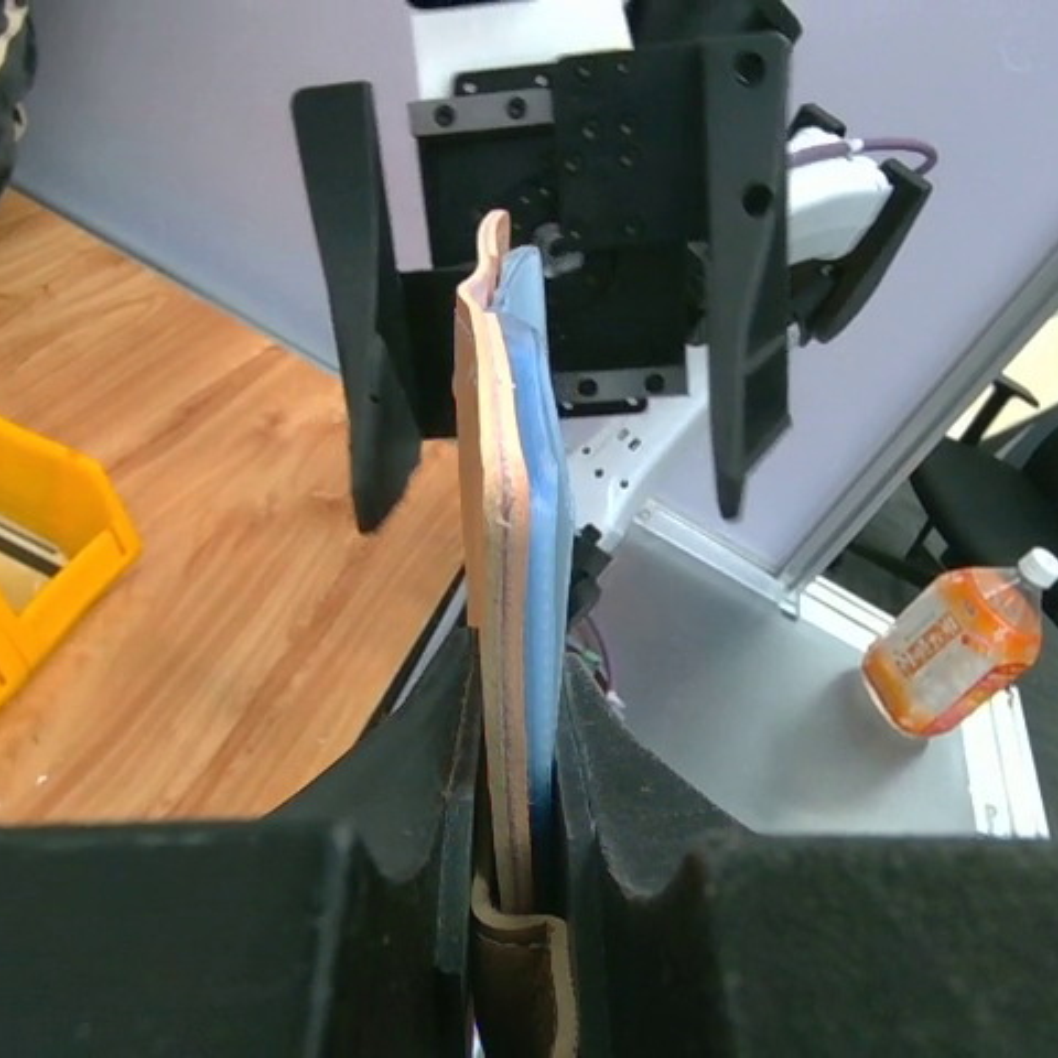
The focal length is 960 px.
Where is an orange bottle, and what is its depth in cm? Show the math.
Position in the image: (955, 651)
Endpoints: (885, 714), (1054, 556)
Size in pixels = √((1054 − 885)² + (714 − 556)²) = 231 px
Real size ≈ 20.2 cm
Depth = focal length × real size ÷ size in pixels = 960 × 20.2 ÷ 231 = 83.9 cm
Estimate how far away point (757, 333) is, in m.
0.227
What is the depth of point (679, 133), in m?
0.249
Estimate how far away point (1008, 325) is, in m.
0.780
